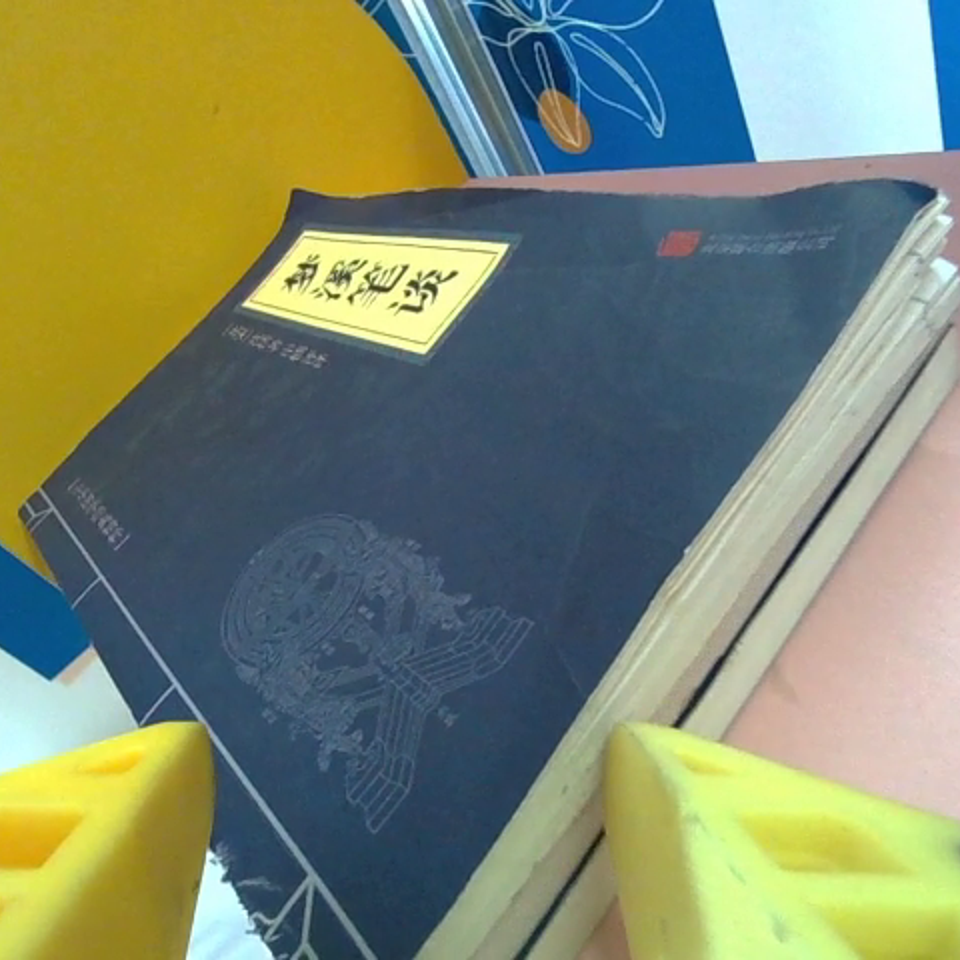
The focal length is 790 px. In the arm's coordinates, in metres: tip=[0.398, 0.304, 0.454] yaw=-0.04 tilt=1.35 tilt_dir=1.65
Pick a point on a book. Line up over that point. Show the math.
Book: at (439, 511)
Where the gripper would land: (442, 792)
Gap right in the picture ≈ 0.002 m
Gap up in the picture ≈ 0.048 m
Picture right, in the arm's axes = (cos(yaw), sin(yaw)) = (cos(-0.04), sin(-0.04)) = (0.999, -0.040)
Picture up, in the arm's axes = (-sin(yaw), cos(yaw)) = (0.040, 0.999)
Move = gap right * picture right + gap up * picture up = 0.002 * (0.999, -0.040) + 0.048 * (0.040, 0.999) = (0.004, 0.048) m
Goal = tip + move = (0.398, 0.304) + (0.004, 0.048) = (0.402, 0.352) m
Distance to move = sqrt(0.004^2 + 0.048^2) = 0.048 m
Lined up to begin with (within 0.02 m)? 0.048 >= 0.02, so no
